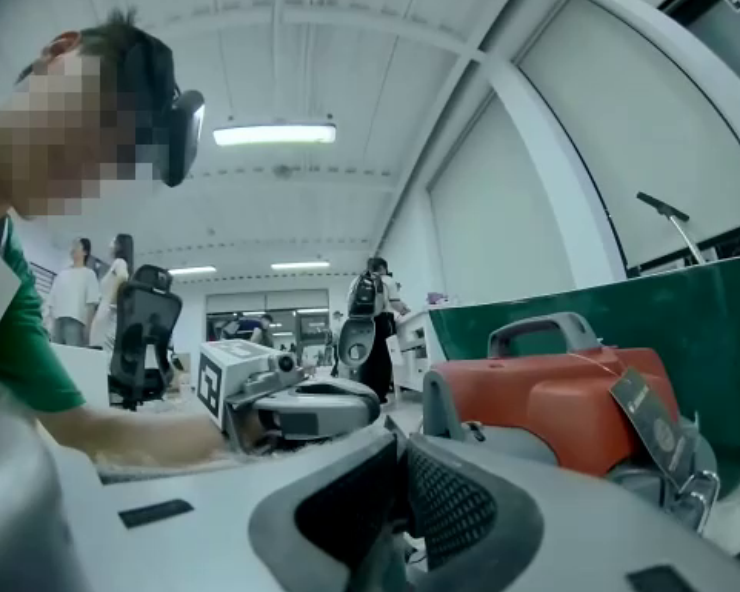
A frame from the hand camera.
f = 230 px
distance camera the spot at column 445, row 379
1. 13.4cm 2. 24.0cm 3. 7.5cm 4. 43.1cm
1. 13.4cm
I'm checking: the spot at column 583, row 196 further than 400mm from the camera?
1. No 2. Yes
2. Yes
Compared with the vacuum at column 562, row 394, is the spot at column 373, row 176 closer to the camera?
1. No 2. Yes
1. No
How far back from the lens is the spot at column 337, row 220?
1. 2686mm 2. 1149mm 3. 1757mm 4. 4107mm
4. 4107mm
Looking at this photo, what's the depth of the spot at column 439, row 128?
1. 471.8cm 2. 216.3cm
2. 216.3cm
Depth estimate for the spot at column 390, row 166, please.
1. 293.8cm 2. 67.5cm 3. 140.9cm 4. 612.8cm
1. 293.8cm
